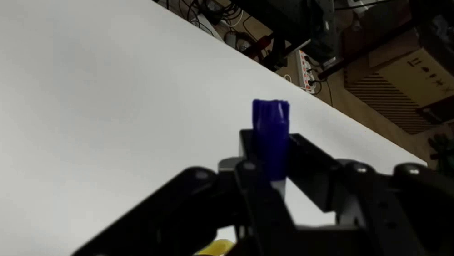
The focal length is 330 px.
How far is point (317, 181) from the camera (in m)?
0.128
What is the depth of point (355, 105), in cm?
219.5
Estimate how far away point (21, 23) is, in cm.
33.4
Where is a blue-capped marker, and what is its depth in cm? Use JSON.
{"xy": [270, 110], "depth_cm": 16.1}
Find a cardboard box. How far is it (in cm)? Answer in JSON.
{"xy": [411, 81], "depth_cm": 207.2}
